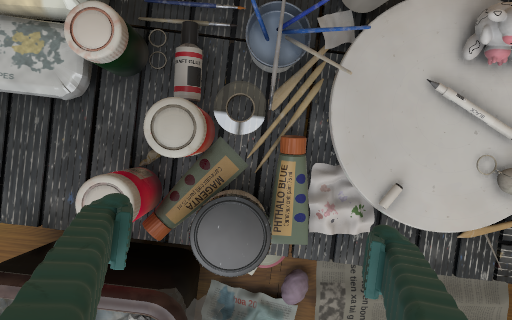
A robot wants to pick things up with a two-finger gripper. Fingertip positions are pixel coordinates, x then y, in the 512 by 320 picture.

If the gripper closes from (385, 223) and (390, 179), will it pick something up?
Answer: No

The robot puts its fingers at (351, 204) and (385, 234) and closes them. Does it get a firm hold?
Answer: No

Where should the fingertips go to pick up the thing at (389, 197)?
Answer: [[379, 186], [401, 203]]

